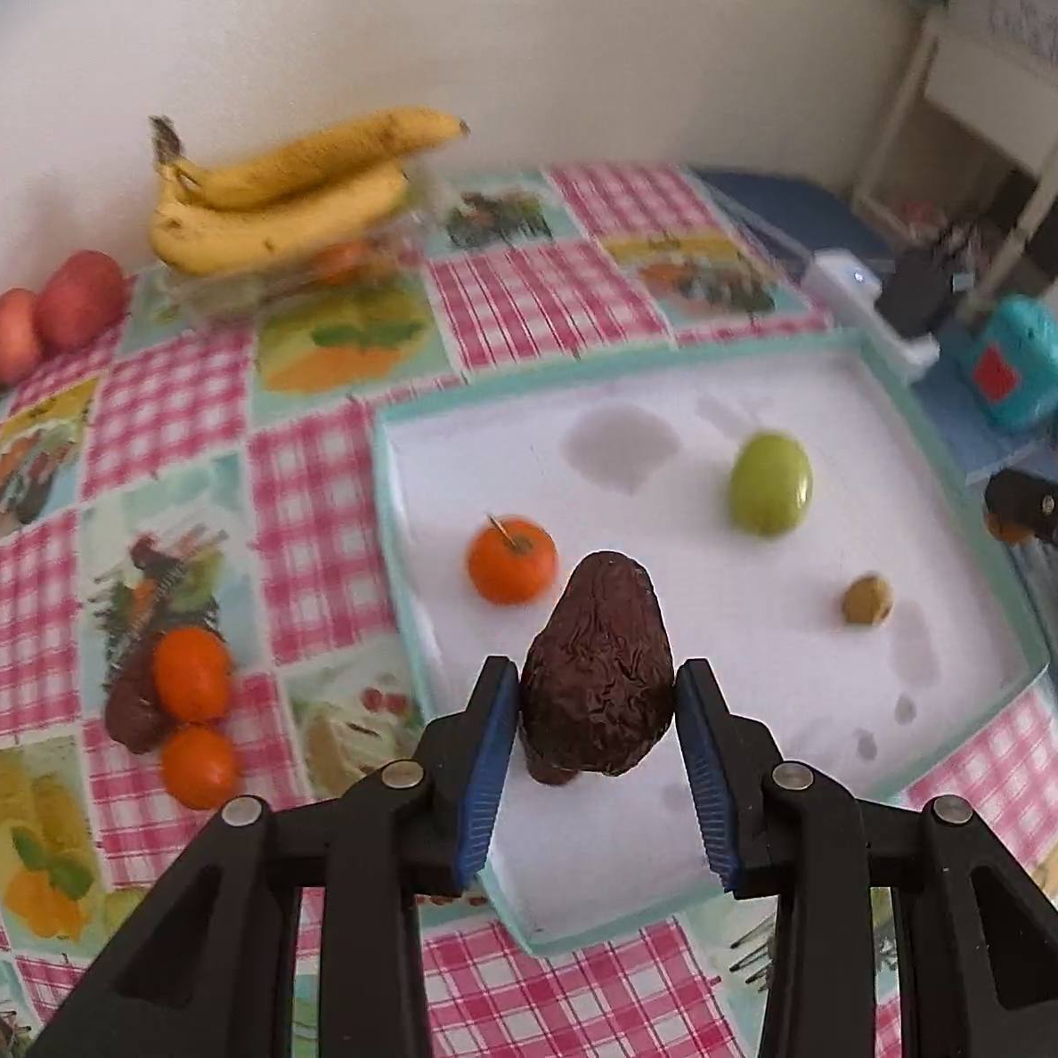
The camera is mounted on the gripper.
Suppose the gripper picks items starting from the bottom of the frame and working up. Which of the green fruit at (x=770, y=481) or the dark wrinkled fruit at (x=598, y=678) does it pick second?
The green fruit.
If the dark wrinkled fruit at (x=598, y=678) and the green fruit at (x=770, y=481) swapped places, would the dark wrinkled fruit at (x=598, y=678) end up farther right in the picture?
Yes.
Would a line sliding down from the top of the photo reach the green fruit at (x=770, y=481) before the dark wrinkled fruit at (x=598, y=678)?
Yes.
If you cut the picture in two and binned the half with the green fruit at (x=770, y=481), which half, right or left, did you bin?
Right.
